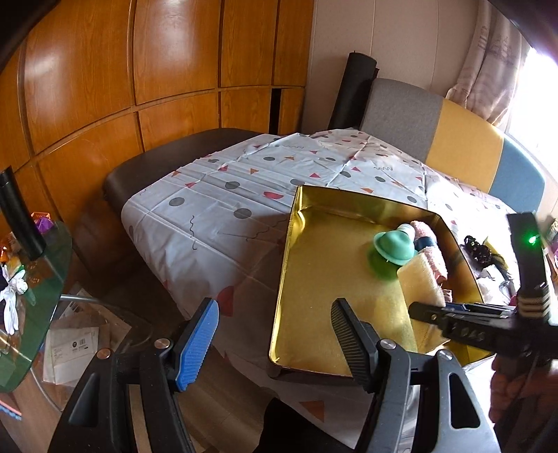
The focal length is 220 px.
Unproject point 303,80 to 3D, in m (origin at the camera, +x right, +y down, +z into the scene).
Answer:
(0.198, -1.107, 1.134)

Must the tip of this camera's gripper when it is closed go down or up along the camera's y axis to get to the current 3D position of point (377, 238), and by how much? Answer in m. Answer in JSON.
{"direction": "up", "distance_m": 0.043}

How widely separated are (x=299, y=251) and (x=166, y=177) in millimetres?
367

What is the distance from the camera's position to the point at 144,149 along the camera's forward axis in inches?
24.38

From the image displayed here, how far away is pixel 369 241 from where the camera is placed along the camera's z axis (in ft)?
1.04

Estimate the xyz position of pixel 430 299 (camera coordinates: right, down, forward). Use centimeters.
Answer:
(16.0, 5.7, 17.2)

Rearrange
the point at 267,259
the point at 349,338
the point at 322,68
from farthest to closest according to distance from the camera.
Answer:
1. the point at 322,68
2. the point at 267,259
3. the point at 349,338

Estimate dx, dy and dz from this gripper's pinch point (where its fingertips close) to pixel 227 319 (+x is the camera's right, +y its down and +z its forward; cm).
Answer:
(-5.2, 5.0, 9.4)

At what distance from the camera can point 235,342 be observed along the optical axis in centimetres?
21.3

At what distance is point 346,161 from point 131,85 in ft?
2.42

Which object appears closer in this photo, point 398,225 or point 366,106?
point 398,225

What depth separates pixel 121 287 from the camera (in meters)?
0.77

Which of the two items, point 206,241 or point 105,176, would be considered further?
point 105,176

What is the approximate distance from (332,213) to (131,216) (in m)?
0.39

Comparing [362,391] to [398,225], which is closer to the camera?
[362,391]

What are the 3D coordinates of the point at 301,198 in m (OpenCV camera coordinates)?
(0.044, -0.074, 0.343)

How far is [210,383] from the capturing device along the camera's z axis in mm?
567

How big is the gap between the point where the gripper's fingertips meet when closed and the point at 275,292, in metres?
0.12

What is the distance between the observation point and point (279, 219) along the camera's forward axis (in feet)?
1.15

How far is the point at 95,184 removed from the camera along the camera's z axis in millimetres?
514

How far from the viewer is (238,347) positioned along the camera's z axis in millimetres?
211

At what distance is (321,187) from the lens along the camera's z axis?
0.34 meters

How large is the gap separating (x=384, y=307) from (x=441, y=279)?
0.347ft

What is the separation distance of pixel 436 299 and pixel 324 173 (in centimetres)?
39.2

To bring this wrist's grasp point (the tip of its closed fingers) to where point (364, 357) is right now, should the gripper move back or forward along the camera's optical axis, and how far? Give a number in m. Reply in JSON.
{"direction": "back", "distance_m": 0.062}

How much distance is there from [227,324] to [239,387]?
0.51 meters

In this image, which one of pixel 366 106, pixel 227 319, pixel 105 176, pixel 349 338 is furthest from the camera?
pixel 366 106
